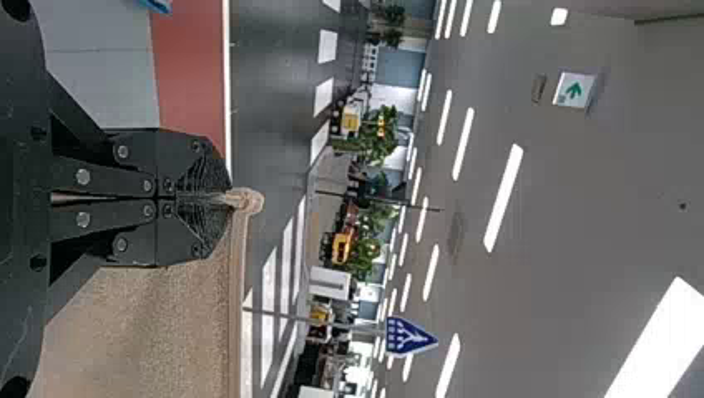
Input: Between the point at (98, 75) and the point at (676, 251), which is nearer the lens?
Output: The point at (98, 75).
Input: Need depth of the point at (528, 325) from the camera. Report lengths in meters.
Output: 3.06 metres.
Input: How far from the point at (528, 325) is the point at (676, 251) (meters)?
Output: 1.56 metres.
